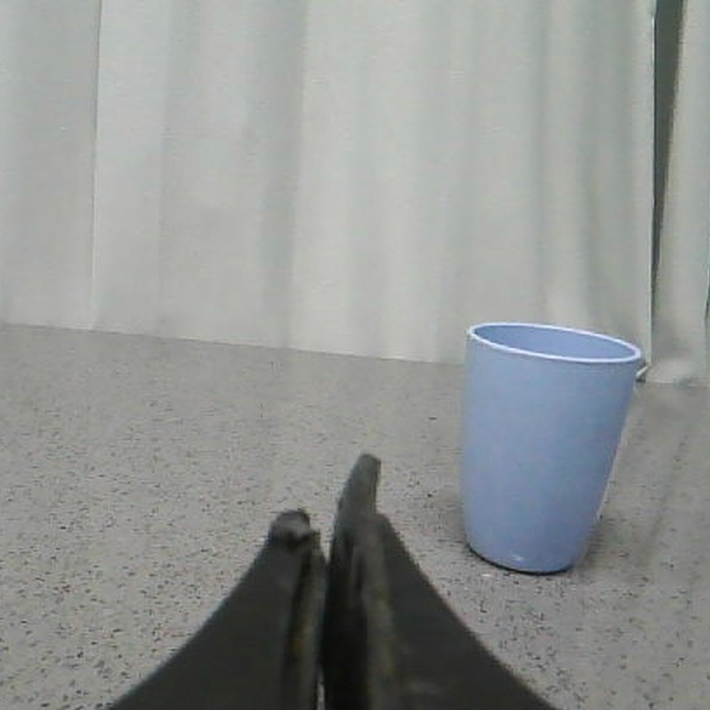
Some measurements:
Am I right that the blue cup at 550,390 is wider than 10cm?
no
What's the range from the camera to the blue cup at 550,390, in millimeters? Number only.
363
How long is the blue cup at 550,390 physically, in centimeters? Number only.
12.1
